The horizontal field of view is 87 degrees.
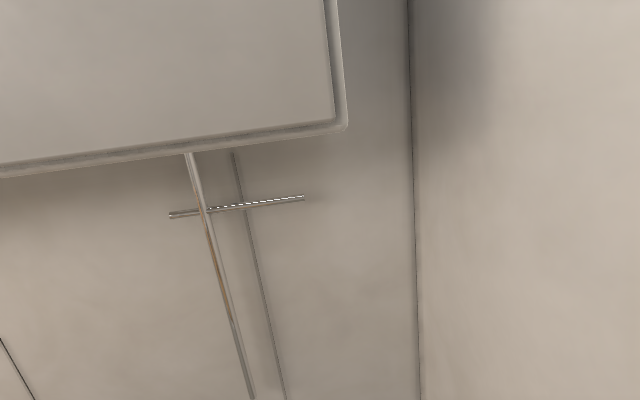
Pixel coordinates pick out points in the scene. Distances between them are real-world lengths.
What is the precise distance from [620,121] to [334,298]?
1.011 m

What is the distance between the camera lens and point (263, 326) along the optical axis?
48.97 inches

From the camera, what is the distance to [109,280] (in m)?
1.148

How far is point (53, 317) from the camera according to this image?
1186 mm

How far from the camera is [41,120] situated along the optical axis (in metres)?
0.444

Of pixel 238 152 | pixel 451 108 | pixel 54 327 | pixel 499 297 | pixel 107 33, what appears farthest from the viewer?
pixel 54 327

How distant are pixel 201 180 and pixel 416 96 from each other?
2.144ft

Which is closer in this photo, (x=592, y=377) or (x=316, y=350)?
(x=592, y=377)

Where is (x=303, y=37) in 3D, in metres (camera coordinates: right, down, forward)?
(-0.021, -0.204, 0.426)

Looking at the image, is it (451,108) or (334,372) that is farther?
(334,372)

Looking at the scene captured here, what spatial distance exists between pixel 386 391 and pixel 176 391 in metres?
0.836

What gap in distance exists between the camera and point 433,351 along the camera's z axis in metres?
1.124

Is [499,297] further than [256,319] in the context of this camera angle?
No

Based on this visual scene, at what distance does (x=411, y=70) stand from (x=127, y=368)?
143.9 cm

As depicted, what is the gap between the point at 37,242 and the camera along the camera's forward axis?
3.570 ft

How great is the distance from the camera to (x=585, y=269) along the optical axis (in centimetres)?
41.1

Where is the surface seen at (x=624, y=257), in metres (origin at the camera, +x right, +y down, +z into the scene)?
(0.318, 0.060, 0.355)

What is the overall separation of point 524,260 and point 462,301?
316 millimetres

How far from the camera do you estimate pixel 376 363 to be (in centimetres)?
133.1

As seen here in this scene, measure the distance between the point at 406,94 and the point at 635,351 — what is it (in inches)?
31.08

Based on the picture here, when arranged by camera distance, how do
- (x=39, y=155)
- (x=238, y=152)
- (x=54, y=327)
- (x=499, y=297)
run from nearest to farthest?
(x=39, y=155) → (x=499, y=297) → (x=238, y=152) → (x=54, y=327)

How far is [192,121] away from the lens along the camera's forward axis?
17.87 inches

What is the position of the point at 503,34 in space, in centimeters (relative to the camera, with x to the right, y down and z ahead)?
(27.6, -24.9, 51.0)
